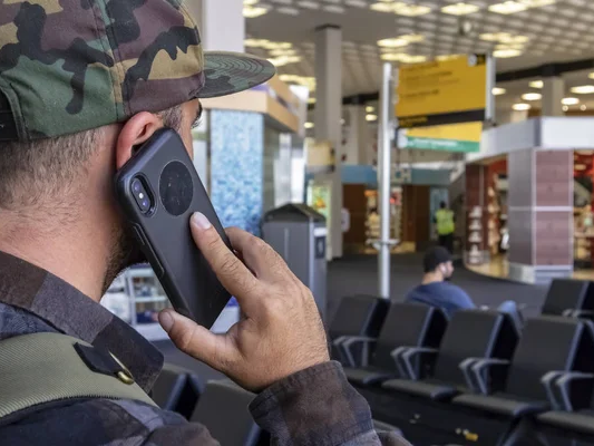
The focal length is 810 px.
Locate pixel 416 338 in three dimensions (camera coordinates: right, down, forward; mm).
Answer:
(771, 746, 5270)

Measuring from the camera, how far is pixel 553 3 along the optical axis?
16.3 meters

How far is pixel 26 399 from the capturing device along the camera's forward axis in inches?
21.2

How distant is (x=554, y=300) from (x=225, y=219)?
3341 millimetres

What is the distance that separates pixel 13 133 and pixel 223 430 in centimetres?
206

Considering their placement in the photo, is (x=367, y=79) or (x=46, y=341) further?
(x=367, y=79)

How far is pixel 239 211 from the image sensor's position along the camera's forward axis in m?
8.54

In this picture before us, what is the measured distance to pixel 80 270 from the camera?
735mm

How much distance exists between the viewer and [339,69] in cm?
2007

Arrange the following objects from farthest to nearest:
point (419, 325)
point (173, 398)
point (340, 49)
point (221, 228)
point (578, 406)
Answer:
point (340, 49) → point (419, 325) → point (578, 406) → point (173, 398) → point (221, 228)

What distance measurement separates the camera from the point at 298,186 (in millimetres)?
13704

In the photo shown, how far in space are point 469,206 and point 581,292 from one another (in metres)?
14.3

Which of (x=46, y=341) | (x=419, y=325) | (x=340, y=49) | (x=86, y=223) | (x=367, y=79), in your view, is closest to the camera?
(x=46, y=341)

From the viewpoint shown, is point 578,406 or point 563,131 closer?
point 578,406

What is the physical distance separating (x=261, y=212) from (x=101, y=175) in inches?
317

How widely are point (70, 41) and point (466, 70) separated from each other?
304 inches

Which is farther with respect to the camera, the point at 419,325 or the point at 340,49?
the point at 340,49

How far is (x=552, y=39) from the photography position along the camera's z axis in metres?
20.1

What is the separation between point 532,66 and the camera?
24.2 meters

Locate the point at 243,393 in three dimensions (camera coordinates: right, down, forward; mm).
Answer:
(-174, 554, 2653)

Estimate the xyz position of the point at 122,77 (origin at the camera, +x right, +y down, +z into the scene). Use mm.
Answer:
(-153, -127, 710)

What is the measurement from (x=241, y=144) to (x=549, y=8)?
10.7m

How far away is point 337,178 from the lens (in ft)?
65.3
